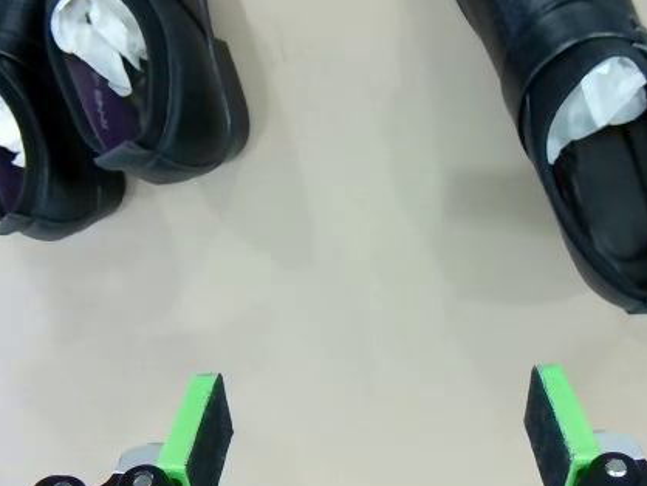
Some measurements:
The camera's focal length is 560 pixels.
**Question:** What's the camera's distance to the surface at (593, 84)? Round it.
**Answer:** approximately 21 centimetres

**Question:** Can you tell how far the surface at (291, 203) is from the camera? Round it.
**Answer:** approximately 35 centimetres

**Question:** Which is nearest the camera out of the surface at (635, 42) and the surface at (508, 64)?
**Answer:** the surface at (635, 42)

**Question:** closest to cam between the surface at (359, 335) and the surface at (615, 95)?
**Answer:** the surface at (615, 95)

